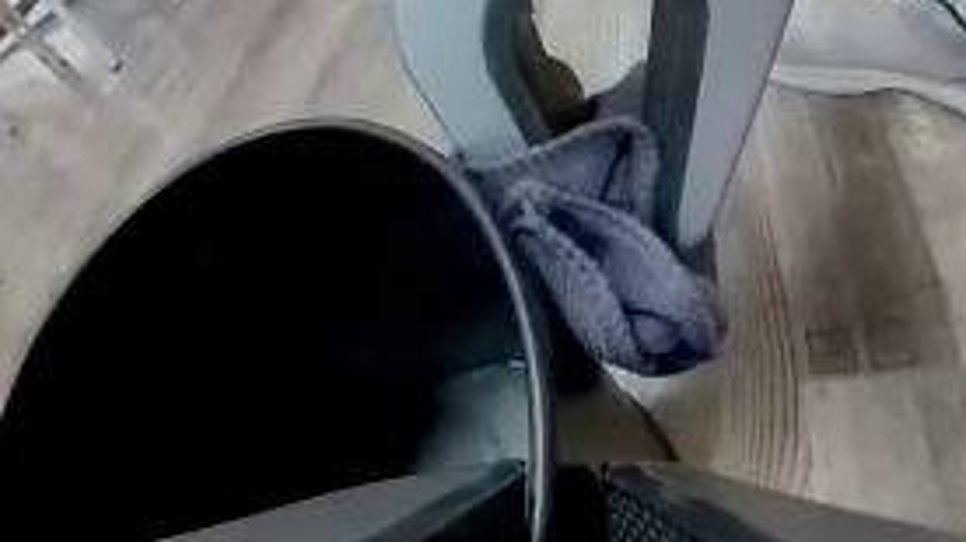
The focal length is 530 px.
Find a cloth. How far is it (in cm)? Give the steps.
Pixel: (607, 271)
Opposite edges: (553, 140), (652, 376)
Span in pixels = √((652 - 553)² + (376 - 140)²) = 256 px
Actual span ≈ 6.5 cm
Distance = focal length · actual span / span in pixels = 530 · 6.5 / 256 = 13.5 cm
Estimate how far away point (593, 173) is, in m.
0.132
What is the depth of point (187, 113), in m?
0.800
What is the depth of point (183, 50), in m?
0.994
